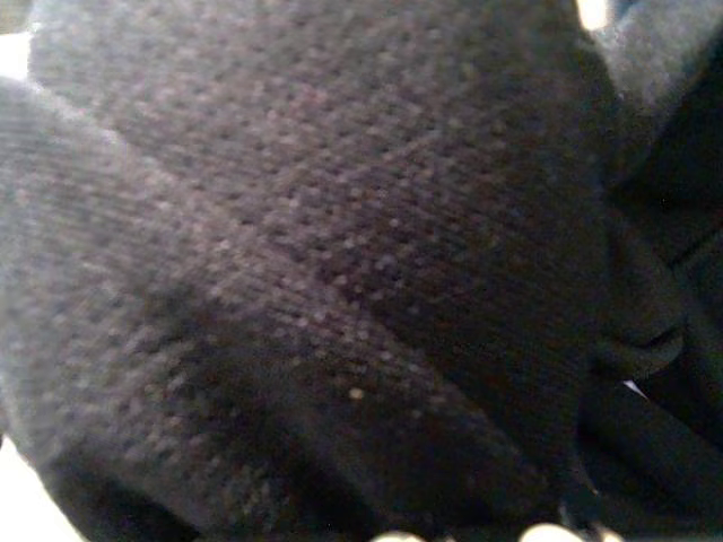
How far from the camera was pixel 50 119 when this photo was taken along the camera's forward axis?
66 mm

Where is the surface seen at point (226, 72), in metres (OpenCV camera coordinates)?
(-0.019, -0.027, 0.064)

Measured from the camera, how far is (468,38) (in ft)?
0.216

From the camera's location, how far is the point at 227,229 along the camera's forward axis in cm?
6.3

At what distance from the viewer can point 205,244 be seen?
2.43 inches

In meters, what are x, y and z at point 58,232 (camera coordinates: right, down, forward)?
(-0.043, -0.005, 0.065)

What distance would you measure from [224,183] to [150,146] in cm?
1.2

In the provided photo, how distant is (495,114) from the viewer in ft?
0.220

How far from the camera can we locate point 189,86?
0.064m

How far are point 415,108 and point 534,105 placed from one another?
0.75 inches

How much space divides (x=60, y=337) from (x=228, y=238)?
0.092 feet

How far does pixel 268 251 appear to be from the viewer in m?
0.064

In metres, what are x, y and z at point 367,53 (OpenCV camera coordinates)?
(0.001, -0.030, 0.065)

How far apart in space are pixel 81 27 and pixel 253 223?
0.124 ft

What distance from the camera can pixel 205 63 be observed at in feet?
0.210

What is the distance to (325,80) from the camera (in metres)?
0.064

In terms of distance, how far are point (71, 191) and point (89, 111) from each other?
0.012 metres
